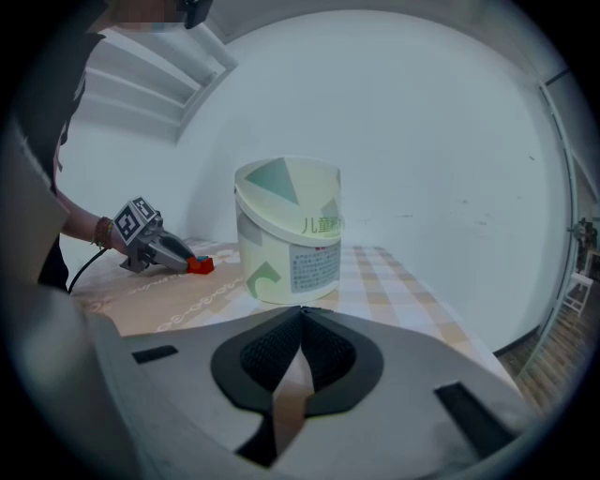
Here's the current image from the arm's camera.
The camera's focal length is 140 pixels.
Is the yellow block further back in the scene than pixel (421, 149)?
I don't see any yellow block in this image.

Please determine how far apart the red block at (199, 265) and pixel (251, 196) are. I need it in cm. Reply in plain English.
The distance is about 22.6 cm.

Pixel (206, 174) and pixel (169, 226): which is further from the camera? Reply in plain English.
Pixel (169, 226) is the farther one.

